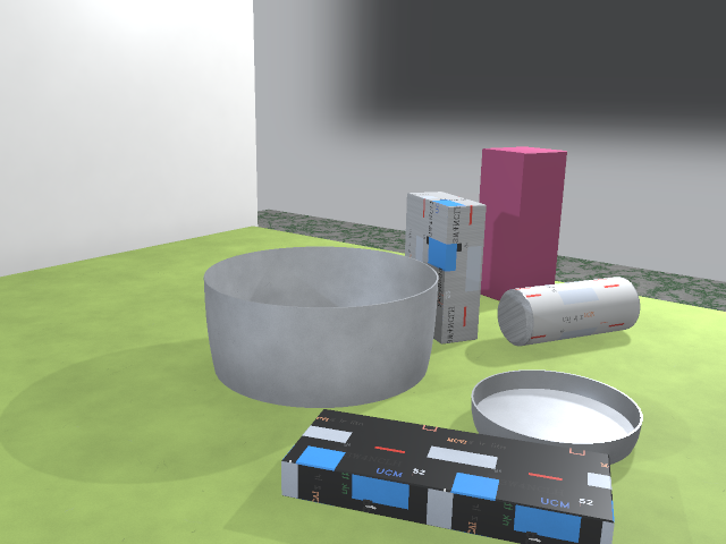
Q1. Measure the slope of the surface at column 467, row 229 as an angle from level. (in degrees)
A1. 90

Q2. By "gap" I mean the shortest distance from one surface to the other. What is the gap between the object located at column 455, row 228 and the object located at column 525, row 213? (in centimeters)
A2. 8.9

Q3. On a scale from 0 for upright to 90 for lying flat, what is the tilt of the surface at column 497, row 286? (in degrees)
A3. 0

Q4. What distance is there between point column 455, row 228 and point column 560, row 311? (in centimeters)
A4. 12.3

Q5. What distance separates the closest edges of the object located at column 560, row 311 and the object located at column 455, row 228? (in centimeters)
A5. 2.0

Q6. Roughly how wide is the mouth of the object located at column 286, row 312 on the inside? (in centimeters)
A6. 19.1

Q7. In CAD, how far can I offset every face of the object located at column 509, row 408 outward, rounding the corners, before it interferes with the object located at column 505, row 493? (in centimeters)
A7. 1.2

